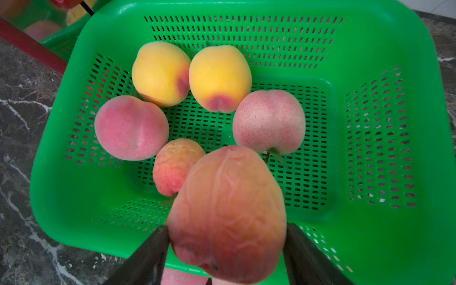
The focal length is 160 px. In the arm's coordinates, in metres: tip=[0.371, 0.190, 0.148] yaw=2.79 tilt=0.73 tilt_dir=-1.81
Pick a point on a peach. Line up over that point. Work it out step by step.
Peach: at (226, 197)
Spot straight below the gripper: (228, 232)
Offset right in the image ≈ 0.001 m
Offset up in the image ≈ 0.020 m
Image right, in the arm's axes = (cos(yaw), sin(yaw)) = (cos(2.79), sin(2.79)) = (-0.939, 0.344)
Image up, in the arm's axes = (-sin(yaw), cos(yaw)) = (-0.344, -0.939)
Move = offset right * image right + offset up * image up = 0.001 * (-0.939, 0.344) + 0.020 * (-0.344, -0.939) = (-0.008, -0.018) m
Goal = tip + move = (0.371, 0.190) + (-0.008, -0.018) = (0.363, 0.172) m
Distance to move = sqrt((-0.008)^2 + (-0.018)^2) = 0.01970 m
Lined up before the move (within 0.02 m)? 0.01970 < 0.02, so yes
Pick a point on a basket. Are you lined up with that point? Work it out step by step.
Basket: at (382, 37)
Spot straight below the gripper: (228, 232)
Offset right in the image ≈ 0.159 m
Offset up in the image ≈ 0.169 m
Image right, in the arm's axes = (cos(yaw), sin(yaw)) = (cos(2.79), sin(2.79)) = (-0.939, 0.344)
Image up, in the arm's axes = (-sin(yaw), cos(yaw)) = (-0.344, -0.939)
Move = offset right * image right + offset up * image up = 0.159 * (-0.939, 0.344) + 0.169 * (-0.344, -0.939) = (-0.207, -0.104) m
Goal = tip + move = (0.371, 0.190) + (-0.207, -0.104) = (0.164, 0.086) m
Distance to move = sqrt((-0.207)^2 + (-0.104)^2) = 0.232 m
Lined up (within 0.02 m)? 0.232 >= 0.02, so no
